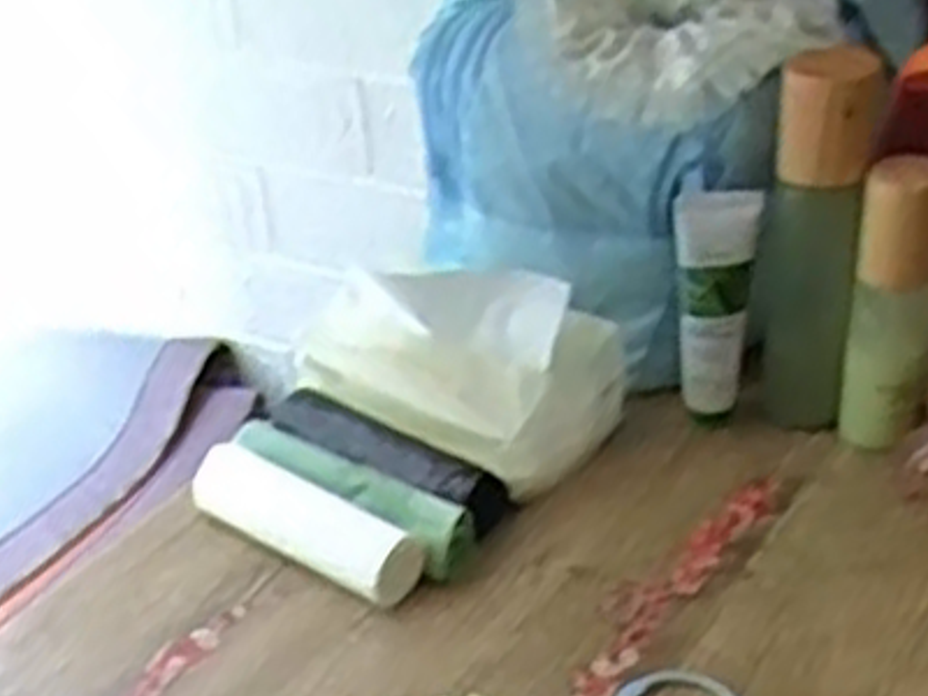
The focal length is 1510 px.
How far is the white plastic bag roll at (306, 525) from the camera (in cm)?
70.3
